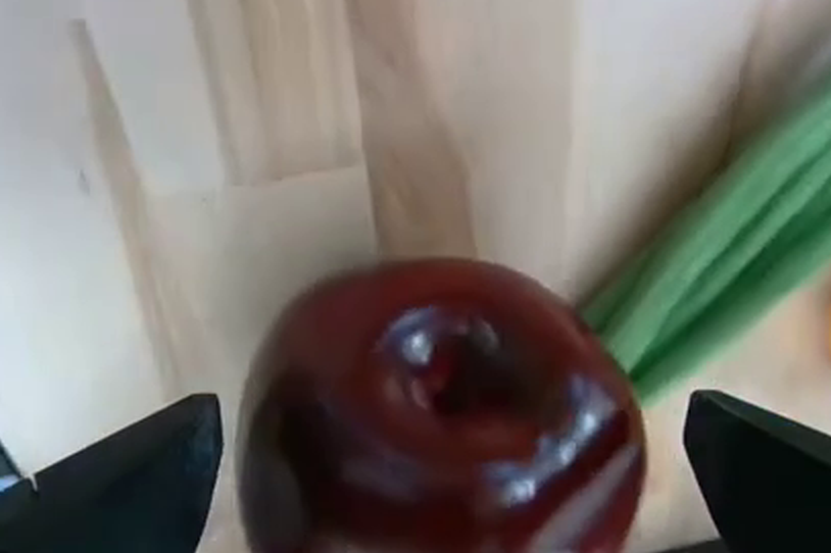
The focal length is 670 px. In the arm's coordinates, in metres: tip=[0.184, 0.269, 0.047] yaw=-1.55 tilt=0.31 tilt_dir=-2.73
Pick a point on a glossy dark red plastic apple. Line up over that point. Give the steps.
Glossy dark red plastic apple: at (444, 462)
Where the gripper would land: (473, 433)
Gap right in the picture ≈ -0.007 m
Gap up in the picture ≈ 0.007 m (as if seen from straight overhead; perspective puts the point's pixel below the landing spot)
Picture right, in the arm's axes = (cos(yaw), sin(yaw)) = (cos(-1.55), sin(-1.55)) = (0.021, -1.000)
Picture up, in the arm's axes = (-sin(yaw), cos(yaw)) = (1.000, 0.021)
Move = gap right × picture right + gap up × picture up = -0.007 × (0.021, -1.000) + 0.007 × (1.000, 0.021) = (0.007, 0.007) m
Target = tip + move = (0.184, 0.269) + (0.007, 0.007) = (0.191, 0.276) m
Distance to move = √(0.007² + 0.007²) = 0.010 m
Lined up already (within 0.02 m)? 0.010 < 0.02, so yes
